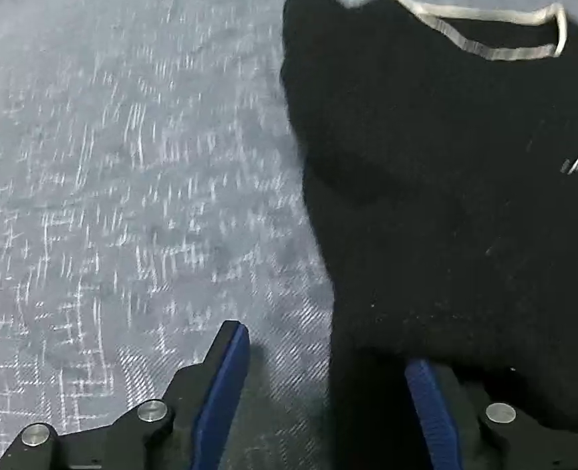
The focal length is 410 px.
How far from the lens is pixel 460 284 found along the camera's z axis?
0.507ft

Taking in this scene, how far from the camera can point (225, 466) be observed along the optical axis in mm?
129

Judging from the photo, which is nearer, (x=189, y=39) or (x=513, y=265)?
(x=513, y=265)

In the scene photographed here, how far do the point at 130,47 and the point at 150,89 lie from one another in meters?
0.067

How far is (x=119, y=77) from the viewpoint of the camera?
10.02 inches

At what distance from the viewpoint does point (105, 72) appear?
10.23 inches

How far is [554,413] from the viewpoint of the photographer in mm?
125

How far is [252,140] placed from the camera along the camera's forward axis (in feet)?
0.701

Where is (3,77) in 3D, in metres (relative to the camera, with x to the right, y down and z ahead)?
(-0.254, -0.132, 0.276)

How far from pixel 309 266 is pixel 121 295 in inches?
3.24

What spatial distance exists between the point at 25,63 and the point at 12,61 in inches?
1.06

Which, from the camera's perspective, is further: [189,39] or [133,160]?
[189,39]

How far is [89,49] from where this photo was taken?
28.2 centimetres

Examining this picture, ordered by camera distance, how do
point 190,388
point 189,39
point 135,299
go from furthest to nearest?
point 189,39, point 135,299, point 190,388

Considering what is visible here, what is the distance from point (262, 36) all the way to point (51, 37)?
211 mm

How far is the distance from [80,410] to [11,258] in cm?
9.0

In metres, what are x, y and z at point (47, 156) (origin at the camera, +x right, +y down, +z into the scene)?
(-0.148, -0.046, 0.216)

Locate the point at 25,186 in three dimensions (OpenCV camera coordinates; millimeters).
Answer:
(-155, -26, 204)

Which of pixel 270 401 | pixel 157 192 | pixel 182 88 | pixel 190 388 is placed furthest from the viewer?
pixel 182 88

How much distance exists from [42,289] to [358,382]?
0.479ft

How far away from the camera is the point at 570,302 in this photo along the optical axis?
15.0cm

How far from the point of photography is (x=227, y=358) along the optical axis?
0.355ft
